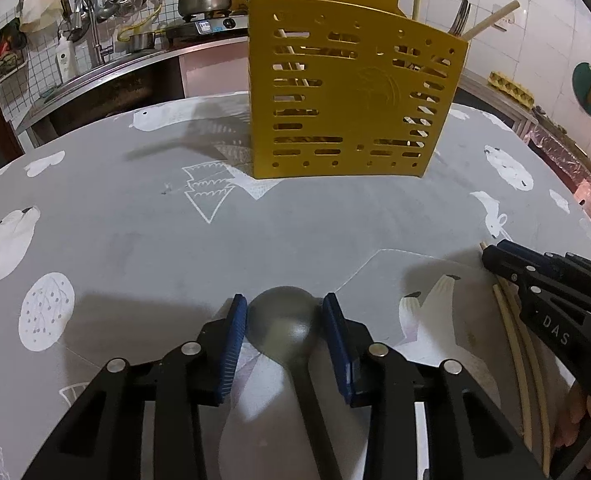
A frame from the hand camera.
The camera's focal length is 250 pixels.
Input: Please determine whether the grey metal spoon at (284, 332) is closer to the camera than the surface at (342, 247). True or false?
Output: True.
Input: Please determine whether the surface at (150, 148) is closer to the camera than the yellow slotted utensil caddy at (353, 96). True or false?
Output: False.
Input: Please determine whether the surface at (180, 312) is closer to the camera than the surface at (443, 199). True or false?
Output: True.
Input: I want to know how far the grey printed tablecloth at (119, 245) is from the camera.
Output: Around 13.5 cm.
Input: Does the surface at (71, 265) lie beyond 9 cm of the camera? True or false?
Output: True.
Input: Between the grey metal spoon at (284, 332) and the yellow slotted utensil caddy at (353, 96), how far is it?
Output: Around 14.4 cm.
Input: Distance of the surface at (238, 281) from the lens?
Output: Around 12.9 cm.
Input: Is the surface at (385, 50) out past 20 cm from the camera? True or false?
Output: False.
